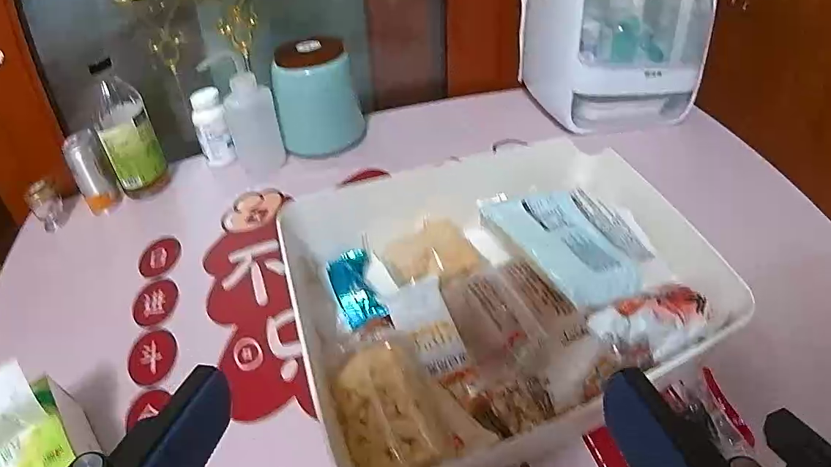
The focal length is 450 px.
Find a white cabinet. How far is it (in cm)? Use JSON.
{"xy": [621, 25], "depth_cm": 49.2}
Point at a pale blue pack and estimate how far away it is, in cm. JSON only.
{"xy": [553, 233], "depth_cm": 36.2}
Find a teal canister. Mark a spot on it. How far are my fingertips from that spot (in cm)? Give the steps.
Where the fingertips would meet: at (411, 361), depth ≈ 13.1 cm
Teal canister: at (315, 99), depth ≈ 50.6 cm
Ahead = object depth - fingertip depth = 50.6 - 13.1 = 37.5 cm
Right of the fingertips ≈ -11.4 cm
Down from the fingertips ≈ -20.6 cm
Distance = sqrt(ahead^2 + right^2 + down^2) = sqrt(37.5^2 + (-11.4)^2 + (-20.6)^2) = 44.3 cm
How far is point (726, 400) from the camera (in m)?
0.30
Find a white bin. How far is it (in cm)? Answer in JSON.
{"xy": [733, 293], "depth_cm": 28.3}
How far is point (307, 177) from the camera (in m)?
0.54
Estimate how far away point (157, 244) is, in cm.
46.2
